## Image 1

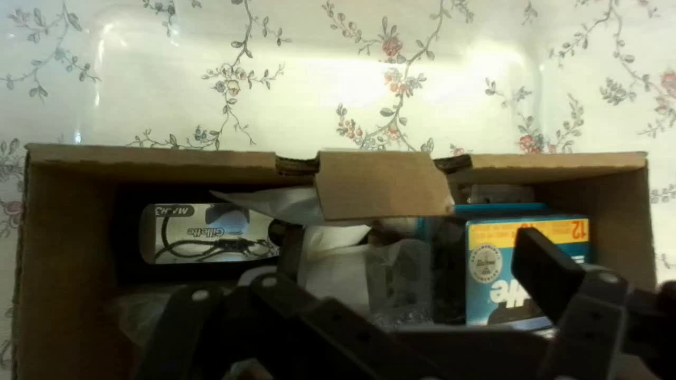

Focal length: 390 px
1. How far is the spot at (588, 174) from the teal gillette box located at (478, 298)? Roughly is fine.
I get 98 mm.
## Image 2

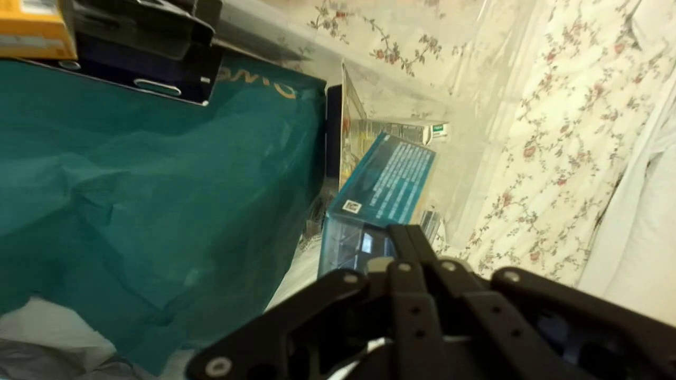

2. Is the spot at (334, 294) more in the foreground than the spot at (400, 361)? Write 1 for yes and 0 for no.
0
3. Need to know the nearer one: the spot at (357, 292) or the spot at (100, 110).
The spot at (357, 292).
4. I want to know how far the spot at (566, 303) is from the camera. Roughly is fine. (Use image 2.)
Maybe 104 mm.
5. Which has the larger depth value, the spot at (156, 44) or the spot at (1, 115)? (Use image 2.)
The spot at (156, 44) is the farther one.
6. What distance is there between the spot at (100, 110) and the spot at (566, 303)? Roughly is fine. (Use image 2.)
That's roughly 305 mm.
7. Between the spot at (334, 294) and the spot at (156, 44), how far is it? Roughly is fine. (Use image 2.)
About 269 mm apart.
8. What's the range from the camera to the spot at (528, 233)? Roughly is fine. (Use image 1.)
150 mm from the camera.
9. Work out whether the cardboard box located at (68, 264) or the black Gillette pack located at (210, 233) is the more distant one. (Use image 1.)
I think the black Gillette pack.
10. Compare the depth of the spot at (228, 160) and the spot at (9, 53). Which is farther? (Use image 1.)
The spot at (9, 53) is farther.
